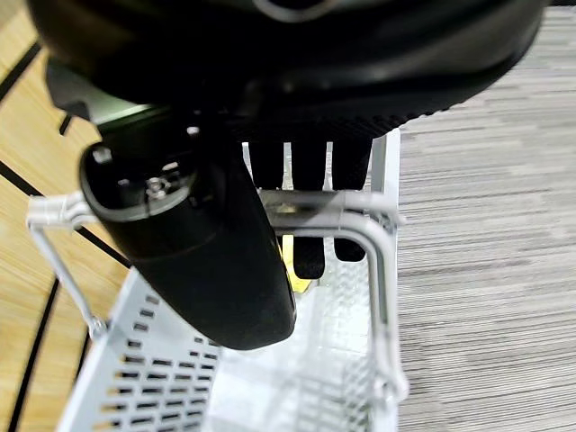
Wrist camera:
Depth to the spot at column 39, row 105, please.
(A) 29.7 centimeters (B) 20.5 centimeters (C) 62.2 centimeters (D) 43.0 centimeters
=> D
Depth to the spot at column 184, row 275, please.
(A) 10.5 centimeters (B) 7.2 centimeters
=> B
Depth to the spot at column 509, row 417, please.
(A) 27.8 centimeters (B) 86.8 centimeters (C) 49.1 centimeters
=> C
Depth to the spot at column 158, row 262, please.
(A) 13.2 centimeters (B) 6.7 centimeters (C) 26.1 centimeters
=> B
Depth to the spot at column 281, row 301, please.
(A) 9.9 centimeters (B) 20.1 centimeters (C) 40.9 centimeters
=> A
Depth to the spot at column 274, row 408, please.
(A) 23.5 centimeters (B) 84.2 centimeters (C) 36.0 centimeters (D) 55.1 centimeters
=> C
